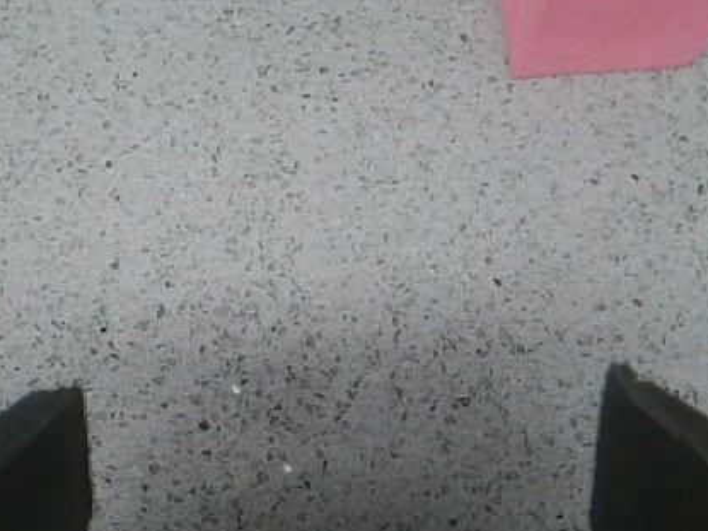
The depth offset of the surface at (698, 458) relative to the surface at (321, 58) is -18 centimetres.
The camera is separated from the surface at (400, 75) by 27 centimetres.
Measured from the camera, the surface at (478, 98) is 27 centimetres away.
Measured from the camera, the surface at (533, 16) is 25 centimetres away.
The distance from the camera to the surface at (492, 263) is 25 centimetres.
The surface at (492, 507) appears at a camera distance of 23 centimetres.
